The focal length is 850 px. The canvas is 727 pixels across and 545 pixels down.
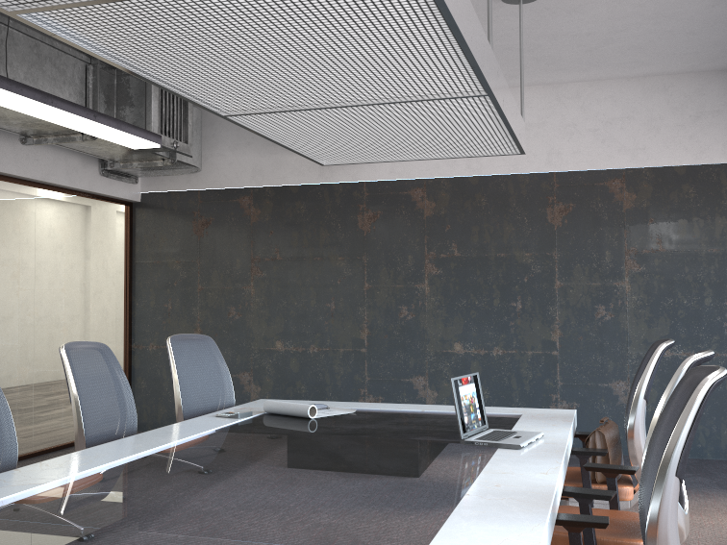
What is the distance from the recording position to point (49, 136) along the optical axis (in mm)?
6559

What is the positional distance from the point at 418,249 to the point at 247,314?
188 centimetres

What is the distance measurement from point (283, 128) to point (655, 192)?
13.9ft

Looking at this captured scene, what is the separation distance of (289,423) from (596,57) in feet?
14.4

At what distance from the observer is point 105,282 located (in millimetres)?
8574

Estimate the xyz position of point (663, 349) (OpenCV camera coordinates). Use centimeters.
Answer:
(143, 37, 417)

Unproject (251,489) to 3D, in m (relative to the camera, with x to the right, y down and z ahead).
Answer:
(-0.36, 0.71, 2.77)

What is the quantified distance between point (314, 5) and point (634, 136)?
5610 millimetres

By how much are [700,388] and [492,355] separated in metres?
5.67

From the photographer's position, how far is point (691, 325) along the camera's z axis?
7.54m

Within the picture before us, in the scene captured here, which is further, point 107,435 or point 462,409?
point 107,435

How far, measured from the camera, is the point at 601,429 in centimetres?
426

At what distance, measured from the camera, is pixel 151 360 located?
8926 mm

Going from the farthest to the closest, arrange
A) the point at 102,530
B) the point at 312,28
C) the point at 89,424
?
the point at 89,424
the point at 312,28
the point at 102,530

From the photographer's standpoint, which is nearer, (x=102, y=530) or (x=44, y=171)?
(x=102, y=530)

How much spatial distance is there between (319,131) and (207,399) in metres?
1.73

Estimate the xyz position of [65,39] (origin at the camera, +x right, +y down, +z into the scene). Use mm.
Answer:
(-1060, -829, 2978)

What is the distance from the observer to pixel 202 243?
28.9ft

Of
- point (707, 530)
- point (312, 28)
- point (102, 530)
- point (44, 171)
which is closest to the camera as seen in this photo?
point (102, 530)

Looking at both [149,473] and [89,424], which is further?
[89,424]

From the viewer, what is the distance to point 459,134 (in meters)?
4.90

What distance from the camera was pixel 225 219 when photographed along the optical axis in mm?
8751

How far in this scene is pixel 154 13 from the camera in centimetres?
279
